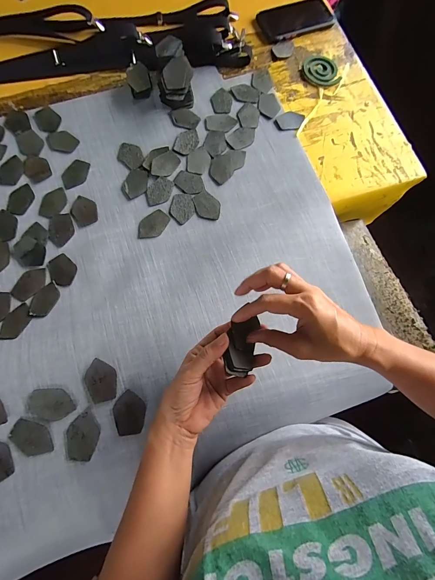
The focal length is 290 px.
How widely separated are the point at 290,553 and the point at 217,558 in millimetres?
51

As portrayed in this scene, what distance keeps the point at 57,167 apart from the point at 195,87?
11.58 inches

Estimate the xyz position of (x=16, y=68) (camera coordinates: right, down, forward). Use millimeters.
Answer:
(-385, -425, 564)

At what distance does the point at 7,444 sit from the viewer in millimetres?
363

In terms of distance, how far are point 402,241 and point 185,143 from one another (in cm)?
136.7

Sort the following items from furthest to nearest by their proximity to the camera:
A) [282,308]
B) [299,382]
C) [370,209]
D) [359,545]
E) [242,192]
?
[370,209] → [242,192] → [299,382] → [282,308] → [359,545]

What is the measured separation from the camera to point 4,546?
1.152ft

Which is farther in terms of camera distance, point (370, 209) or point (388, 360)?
point (370, 209)

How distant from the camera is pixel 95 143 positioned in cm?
51.6

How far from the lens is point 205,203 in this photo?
1.599 feet

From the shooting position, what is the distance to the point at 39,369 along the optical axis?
0.375m

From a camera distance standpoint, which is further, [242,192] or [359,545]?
[242,192]

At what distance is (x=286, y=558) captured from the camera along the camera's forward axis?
0.190 m

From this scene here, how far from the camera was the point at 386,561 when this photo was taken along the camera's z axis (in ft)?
0.587

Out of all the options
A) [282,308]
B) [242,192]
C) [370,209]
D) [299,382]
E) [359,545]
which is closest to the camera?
[359,545]

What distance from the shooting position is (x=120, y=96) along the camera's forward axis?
1.795 ft

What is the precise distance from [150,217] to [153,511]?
15.36 inches

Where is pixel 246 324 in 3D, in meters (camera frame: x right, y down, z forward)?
(0.033, 0.039, 0.334)

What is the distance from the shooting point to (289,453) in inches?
12.00

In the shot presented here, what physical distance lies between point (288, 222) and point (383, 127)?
0.288 metres

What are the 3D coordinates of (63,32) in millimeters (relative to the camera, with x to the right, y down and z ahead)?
(-301, -505, 576)

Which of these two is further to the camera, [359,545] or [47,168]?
[47,168]
